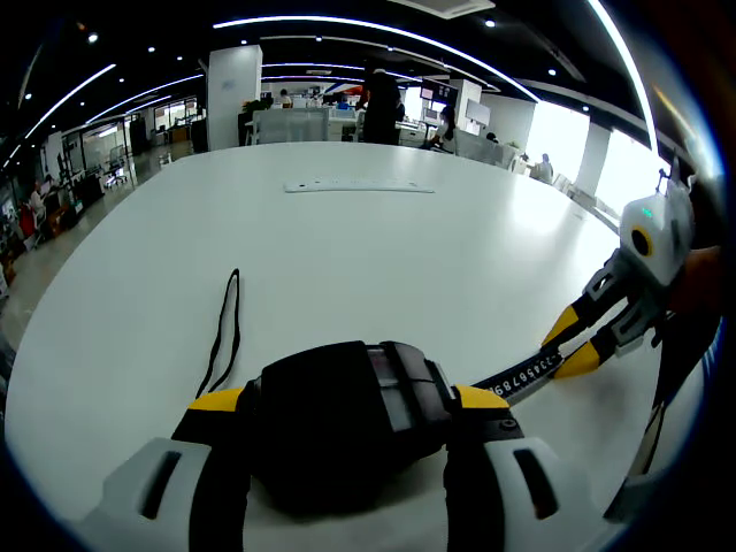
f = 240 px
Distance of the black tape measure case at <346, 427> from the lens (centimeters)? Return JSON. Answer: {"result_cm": 6.0}
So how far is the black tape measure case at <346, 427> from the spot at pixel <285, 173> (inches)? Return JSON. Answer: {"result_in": 20.5}
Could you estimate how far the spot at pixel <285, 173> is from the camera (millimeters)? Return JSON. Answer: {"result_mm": 473}
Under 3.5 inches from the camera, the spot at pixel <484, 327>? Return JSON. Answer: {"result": false}
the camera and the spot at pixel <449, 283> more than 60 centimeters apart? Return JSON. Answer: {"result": false}
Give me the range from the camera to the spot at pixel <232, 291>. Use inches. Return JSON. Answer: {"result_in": 7.7}
